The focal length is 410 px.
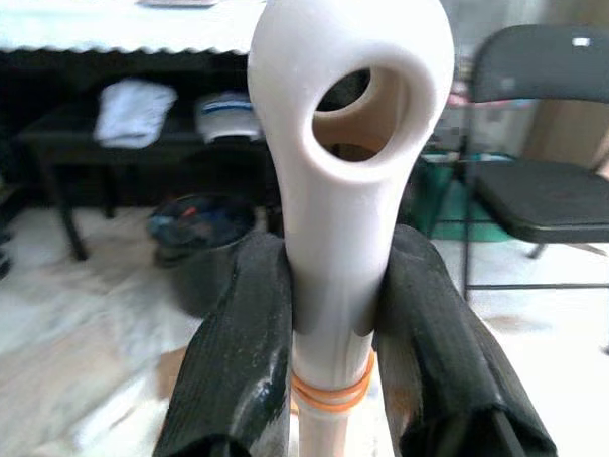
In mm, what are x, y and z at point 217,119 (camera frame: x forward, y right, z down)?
(1003, -210, -266)

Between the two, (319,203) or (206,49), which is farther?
(206,49)

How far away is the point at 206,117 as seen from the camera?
1.018 metres

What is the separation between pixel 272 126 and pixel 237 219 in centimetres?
97.3

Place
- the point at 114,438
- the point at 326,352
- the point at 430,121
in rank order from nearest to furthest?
the point at 430,121
the point at 326,352
the point at 114,438

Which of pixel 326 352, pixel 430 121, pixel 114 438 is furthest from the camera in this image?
pixel 114 438

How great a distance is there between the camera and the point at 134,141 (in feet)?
3.202

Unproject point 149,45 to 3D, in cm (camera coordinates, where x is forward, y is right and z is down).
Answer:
(94.7, -35.7, -42.2)

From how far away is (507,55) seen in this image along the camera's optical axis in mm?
931

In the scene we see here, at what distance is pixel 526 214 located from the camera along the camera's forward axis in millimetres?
848

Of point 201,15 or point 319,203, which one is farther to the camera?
point 201,15

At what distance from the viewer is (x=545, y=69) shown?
947 millimetres

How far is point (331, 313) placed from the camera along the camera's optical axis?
8.4 centimetres

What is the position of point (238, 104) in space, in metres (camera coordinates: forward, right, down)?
(1.034, -0.166, -0.312)

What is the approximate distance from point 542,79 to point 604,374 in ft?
2.340

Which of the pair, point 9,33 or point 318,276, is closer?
point 318,276

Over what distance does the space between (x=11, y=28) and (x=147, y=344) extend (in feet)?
2.596

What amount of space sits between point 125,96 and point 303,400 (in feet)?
3.511

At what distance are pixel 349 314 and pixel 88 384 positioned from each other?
3.383 feet

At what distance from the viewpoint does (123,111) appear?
0.988 meters

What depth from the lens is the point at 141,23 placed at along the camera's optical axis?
3.047 feet

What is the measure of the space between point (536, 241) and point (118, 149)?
0.965 metres

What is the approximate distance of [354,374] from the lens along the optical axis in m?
0.103
